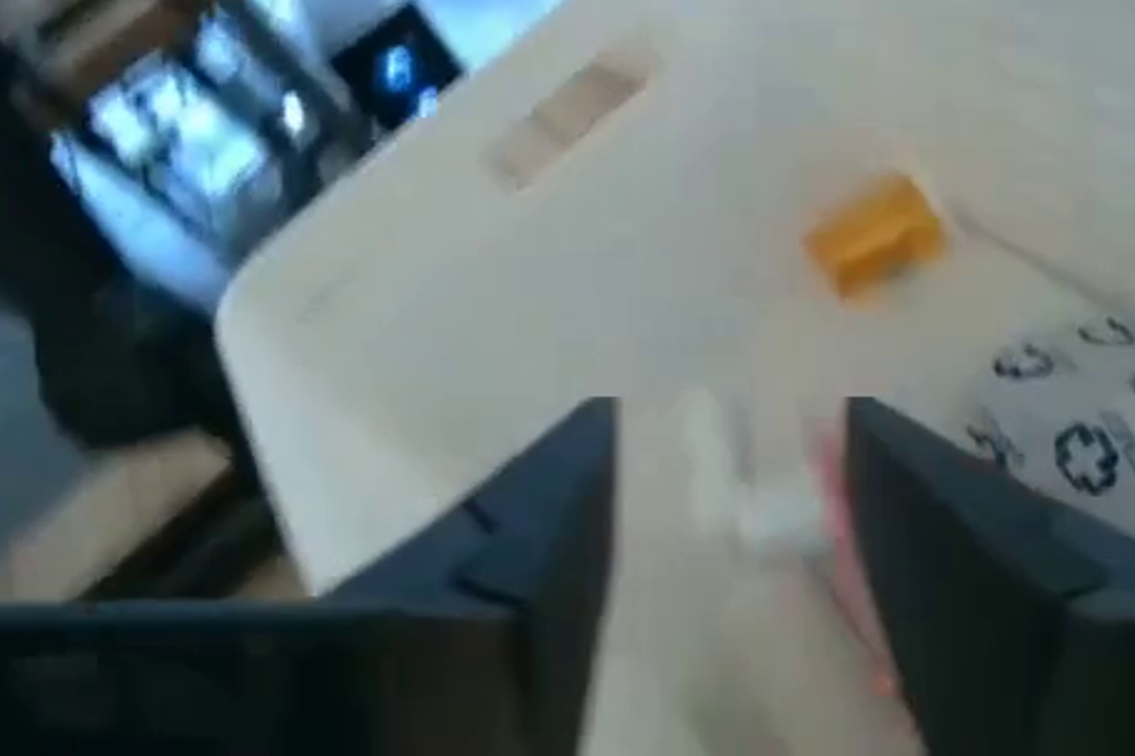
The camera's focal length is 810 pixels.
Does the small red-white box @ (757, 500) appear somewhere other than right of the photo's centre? no
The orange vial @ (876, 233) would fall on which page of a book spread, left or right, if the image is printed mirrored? left
